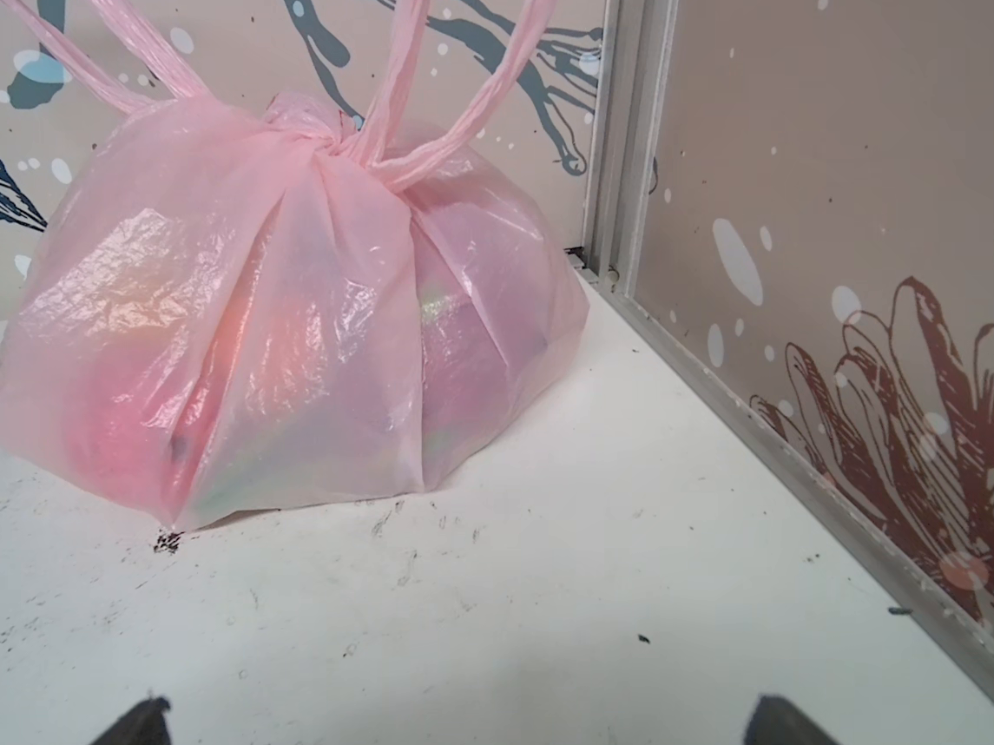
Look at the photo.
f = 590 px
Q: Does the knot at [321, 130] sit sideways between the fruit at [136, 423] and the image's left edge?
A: No.
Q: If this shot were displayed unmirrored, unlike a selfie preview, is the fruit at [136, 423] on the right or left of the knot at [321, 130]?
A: Left.
